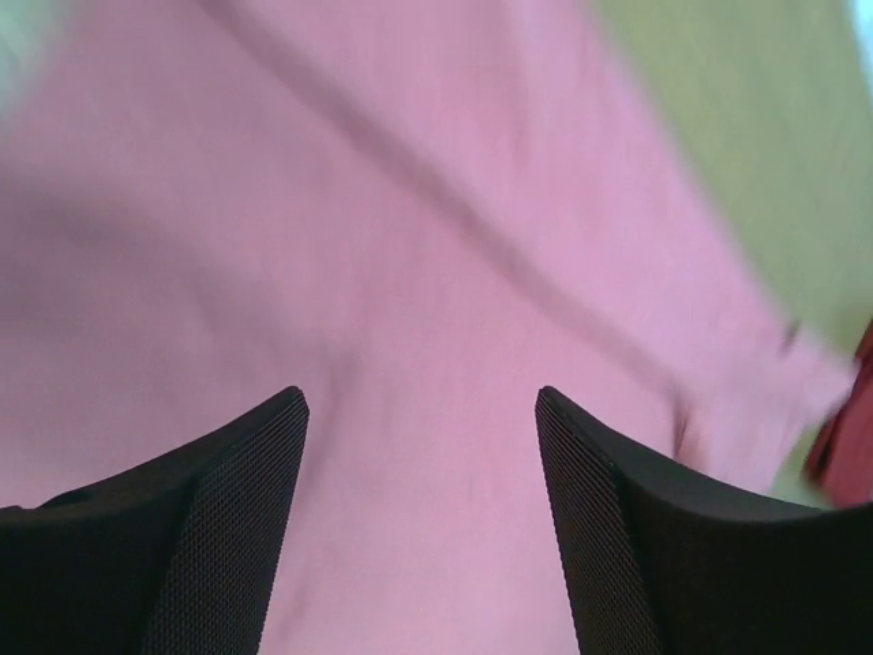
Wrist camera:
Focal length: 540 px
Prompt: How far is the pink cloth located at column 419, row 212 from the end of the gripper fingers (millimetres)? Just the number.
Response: 124

